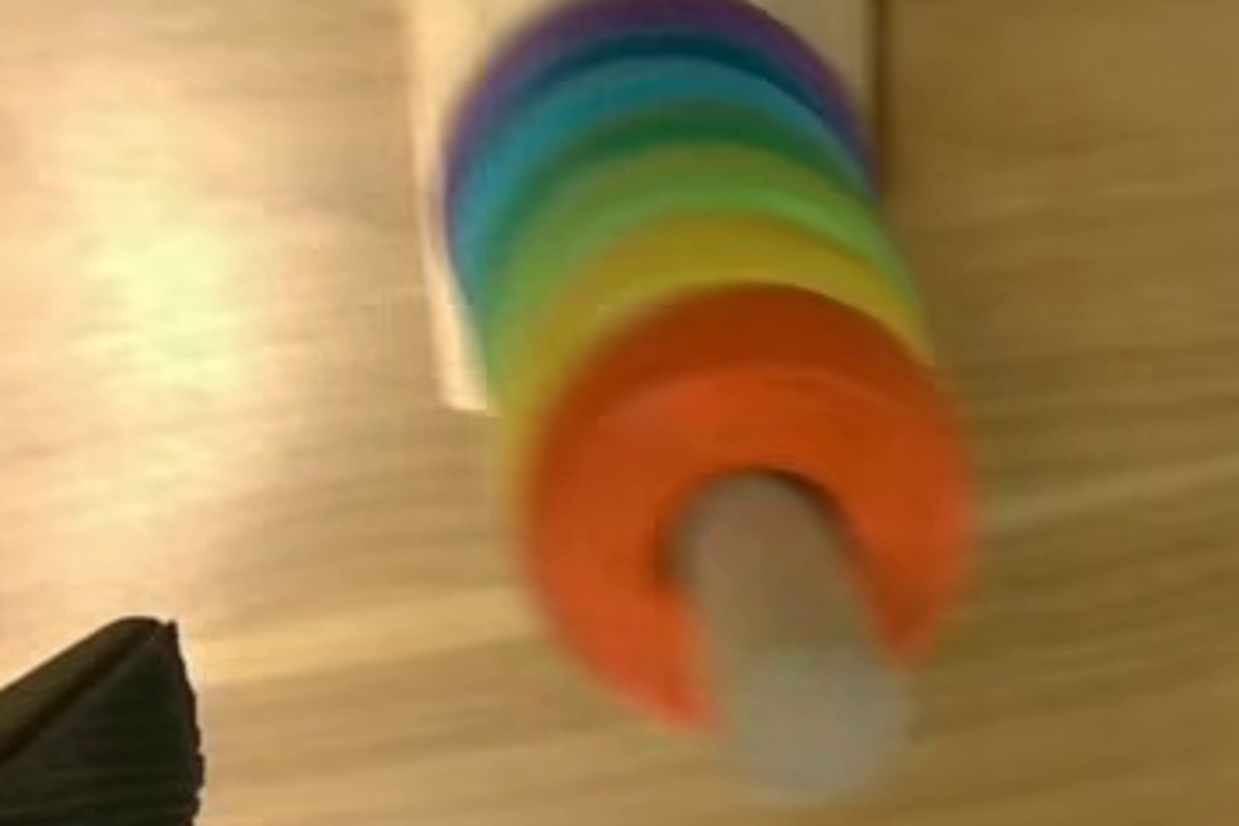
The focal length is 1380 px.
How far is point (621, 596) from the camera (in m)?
0.14
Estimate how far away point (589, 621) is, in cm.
14.0
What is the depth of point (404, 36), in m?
0.26
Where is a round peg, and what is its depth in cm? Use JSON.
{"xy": [799, 687], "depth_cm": 10.0}
